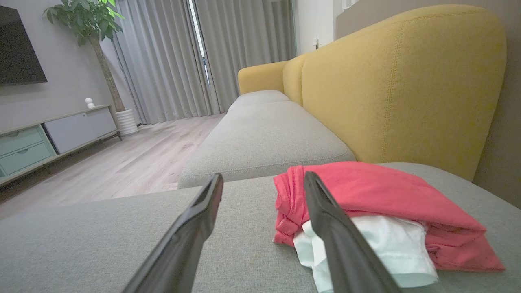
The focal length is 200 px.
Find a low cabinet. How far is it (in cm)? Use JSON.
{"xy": [57, 134], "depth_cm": 186.8}
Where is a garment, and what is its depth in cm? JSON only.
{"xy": [386, 212], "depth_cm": 19.7}
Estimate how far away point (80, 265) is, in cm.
25.7
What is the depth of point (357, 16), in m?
1.142
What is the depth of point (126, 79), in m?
3.419
